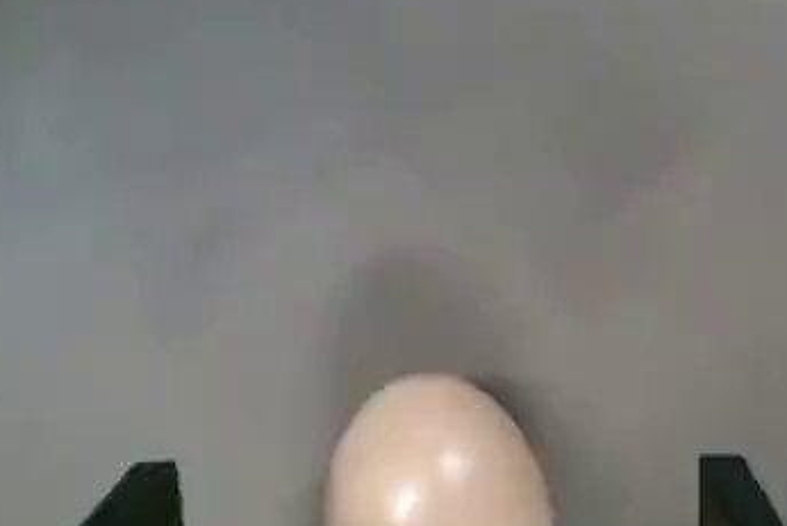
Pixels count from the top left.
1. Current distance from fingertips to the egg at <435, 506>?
0.011 metres
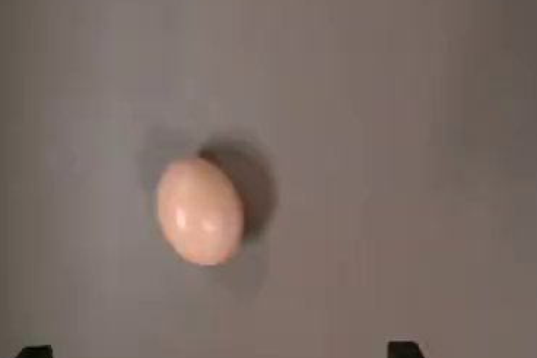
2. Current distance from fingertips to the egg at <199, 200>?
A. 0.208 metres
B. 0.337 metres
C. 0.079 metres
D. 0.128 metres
D
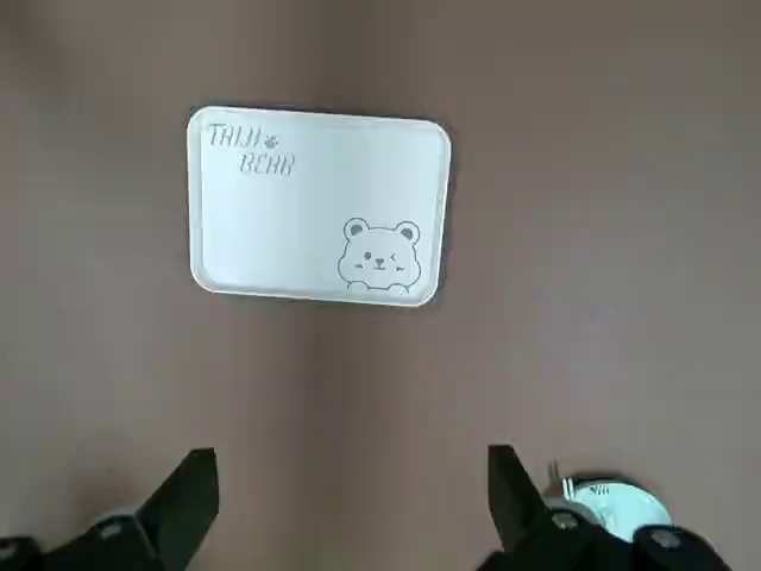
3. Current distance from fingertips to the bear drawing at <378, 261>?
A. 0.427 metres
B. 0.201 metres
A
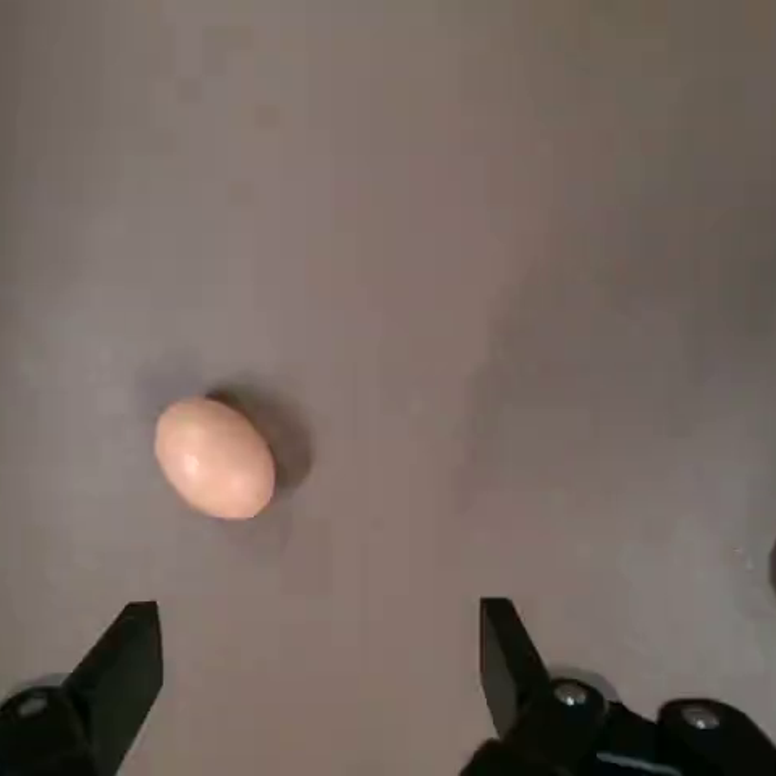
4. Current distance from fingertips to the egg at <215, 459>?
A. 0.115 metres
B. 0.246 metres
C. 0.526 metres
A
